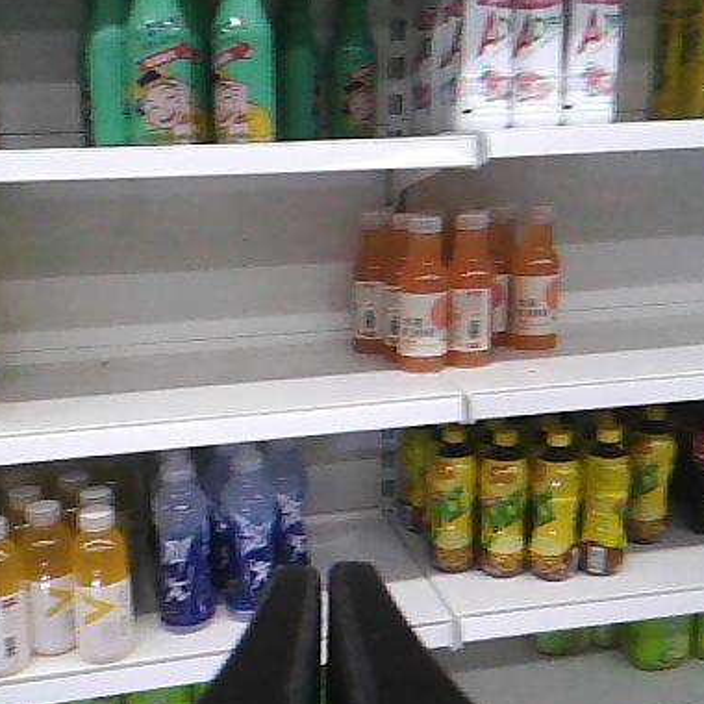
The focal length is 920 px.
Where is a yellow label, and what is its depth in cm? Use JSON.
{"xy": [653, 452], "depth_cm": 128.1}
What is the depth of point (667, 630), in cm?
142.7
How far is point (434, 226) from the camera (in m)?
1.157
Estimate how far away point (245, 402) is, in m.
1.089
